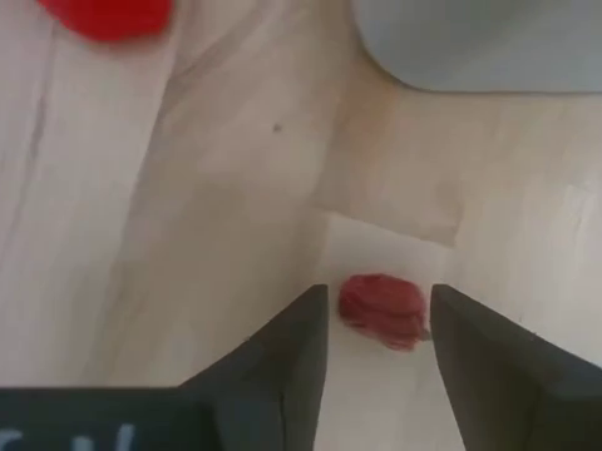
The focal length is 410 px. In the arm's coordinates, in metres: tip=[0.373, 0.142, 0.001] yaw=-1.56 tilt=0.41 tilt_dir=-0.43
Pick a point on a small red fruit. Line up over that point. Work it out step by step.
Small red fruit: at (380, 311)
Spot straight below the gripper: (378, 292)
Offset right in the image: about 0.001 m
Offset up in the image: about -0.006 m
Image right, in the arm's axes = (cos(yaw), sin(yaw)) = (cos(-1.56), sin(-1.56)) = (0.011, -1.000)
Image up, in the arm's axes = (-sin(yaw), cos(yaw)) = (1.000, 0.011)
Move = offset right * image right + offset up * image up = 0.001 * (0.011, -1.000) + (-0.006) * (1.000, 0.011) = (-0.006, -0.001) m
New position = tip + move = (0.373, 0.142) + (-0.006, -0.001) = (0.367, 0.141) m
Distance to move = sqrt((-0.006)^2 + (-0.001)^2) = 0.006 m
Lined up before the move (within 0.02 m)? 0.006 < 0.02, so yes
